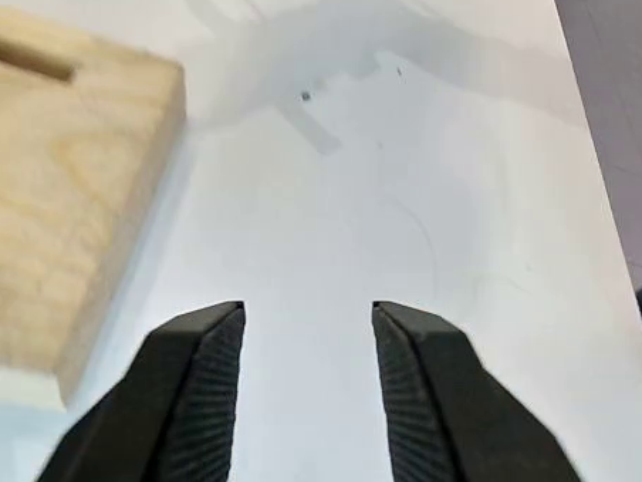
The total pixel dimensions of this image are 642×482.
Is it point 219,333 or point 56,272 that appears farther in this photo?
point 56,272

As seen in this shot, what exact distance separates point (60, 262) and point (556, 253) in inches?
8.49

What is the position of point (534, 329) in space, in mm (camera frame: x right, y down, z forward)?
(92, 38, 187)

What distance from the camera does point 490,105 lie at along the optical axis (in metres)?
0.287

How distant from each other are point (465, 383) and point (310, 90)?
8.47 inches

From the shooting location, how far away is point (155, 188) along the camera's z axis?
178mm

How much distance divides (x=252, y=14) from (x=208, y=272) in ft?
0.612

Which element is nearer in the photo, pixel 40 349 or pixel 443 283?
pixel 40 349

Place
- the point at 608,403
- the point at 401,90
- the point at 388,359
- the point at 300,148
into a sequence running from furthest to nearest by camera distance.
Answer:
the point at 401,90 → the point at 300,148 → the point at 608,403 → the point at 388,359

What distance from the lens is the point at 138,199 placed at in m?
0.159

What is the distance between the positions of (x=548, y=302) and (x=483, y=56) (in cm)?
20.0

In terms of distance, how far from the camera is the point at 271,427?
5.28 inches

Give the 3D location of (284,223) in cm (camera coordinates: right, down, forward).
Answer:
(-1.6, -0.7, 18.8)

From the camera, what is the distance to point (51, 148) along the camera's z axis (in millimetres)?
149

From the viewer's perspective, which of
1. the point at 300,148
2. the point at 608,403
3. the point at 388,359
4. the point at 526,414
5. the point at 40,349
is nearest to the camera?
the point at 526,414

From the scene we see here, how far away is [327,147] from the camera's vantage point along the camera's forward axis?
225 millimetres

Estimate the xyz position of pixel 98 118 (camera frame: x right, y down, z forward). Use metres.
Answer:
(-0.082, -0.045, 0.161)

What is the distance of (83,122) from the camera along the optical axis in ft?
0.521

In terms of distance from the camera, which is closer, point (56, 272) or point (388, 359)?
point (388, 359)

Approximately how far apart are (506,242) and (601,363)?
6.6cm

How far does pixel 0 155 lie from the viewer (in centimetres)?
14.1

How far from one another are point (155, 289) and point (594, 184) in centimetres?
25.1

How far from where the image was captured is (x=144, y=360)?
0.066 meters
